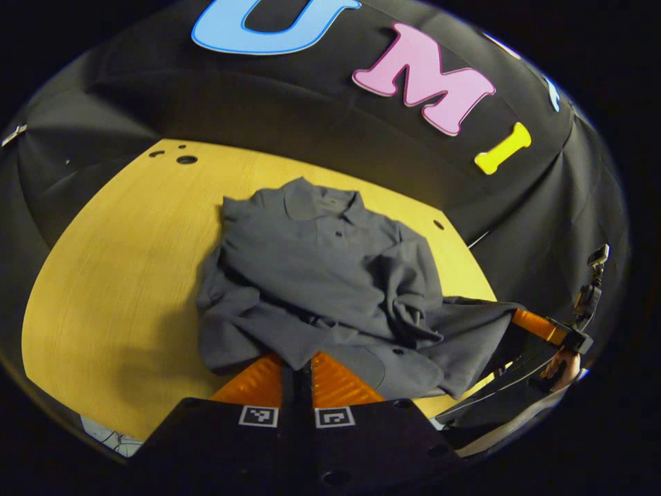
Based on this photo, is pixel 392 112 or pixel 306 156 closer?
pixel 392 112

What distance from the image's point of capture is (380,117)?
463mm

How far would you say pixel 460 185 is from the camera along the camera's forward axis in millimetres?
707

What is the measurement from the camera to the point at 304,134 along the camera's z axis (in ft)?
1.662

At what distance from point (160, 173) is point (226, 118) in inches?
8.82

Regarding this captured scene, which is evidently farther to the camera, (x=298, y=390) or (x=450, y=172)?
(x=450, y=172)

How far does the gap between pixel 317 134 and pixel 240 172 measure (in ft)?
0.758

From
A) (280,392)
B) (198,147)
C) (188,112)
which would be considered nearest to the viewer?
(280,392)

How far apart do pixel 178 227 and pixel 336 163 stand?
47.9cm

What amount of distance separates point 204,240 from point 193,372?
9.05 inches

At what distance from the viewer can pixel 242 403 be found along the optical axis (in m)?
0.069

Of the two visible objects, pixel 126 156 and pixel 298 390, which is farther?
pixel 126 156

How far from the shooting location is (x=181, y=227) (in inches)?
12.17

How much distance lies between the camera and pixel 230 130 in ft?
1.492

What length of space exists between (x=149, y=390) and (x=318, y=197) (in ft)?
1.726

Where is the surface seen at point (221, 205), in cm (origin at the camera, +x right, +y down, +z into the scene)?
(-20.8, -9.5, 38.3)

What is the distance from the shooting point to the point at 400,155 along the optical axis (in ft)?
1.924

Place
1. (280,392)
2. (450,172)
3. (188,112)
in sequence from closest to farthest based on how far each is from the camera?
(280,392) < (188,112) < (450,172)

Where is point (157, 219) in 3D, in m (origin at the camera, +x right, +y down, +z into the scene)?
(-0.298, -0.060, 0.296)

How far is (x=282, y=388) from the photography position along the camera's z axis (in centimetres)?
8.6

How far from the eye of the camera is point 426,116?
0.445 metres

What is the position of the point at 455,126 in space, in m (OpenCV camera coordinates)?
(0.375, -0.389, 0.467)

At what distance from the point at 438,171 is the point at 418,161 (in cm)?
10.1
